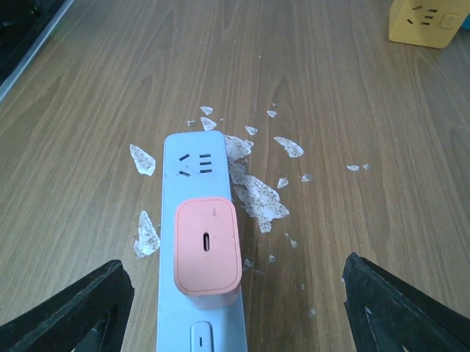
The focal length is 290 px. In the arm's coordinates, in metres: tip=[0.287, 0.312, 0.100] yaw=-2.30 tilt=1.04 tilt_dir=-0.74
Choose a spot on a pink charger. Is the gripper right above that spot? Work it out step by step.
Pink charger: at (208, 257)
Going straight down, the gripper lands at: (237, 288)
Error right in the picture ≈ -0.011 m
Error up in the picture ≈ 0.013 m
Picture right, in the arm's axes = (cos(yaw), sin(yaw)) = (cos(-2.30), sin(-2.30)) = (-0.666, -0.746)
Picture up, in the arm's axes = (-sin(yaw), cos(yaw)) = (0.746, -0.666)
Move = error right × picture right + error up × picture up = -0.011 × (-0.666, -0.746) + 0.013 × (0.746, -0.666) = (0.017, 0.000) m
Goal = tip + move = (0.287, 0.312) + (0.017, 0.000) = (0.304, 0.312) m
Distance to move = √(0.017² + 0.000²) = 0.017 m
Lined up (within 0.02 m)? 0.017 < 0.02, so yes
